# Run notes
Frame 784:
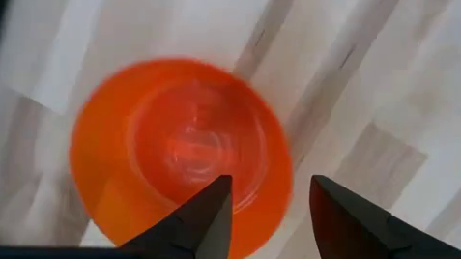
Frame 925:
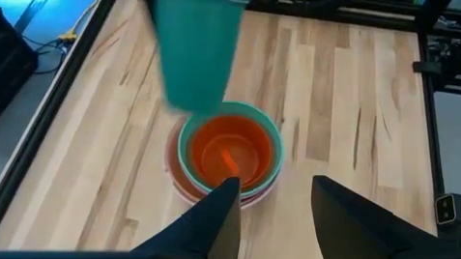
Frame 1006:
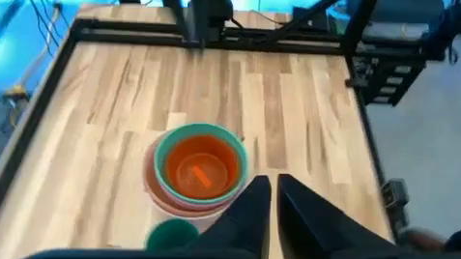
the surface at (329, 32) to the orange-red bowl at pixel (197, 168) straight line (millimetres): 608
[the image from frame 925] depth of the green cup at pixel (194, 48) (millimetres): 272
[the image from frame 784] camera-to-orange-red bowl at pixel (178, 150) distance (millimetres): 205
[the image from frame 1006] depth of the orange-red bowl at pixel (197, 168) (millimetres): 567
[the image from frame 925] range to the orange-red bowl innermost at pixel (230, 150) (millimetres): 513
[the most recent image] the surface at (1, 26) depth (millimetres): 2110
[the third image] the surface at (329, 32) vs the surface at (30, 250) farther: surface at (329, 32)
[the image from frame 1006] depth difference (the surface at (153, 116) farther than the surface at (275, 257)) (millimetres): 179
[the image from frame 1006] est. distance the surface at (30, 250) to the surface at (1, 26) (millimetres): 2150
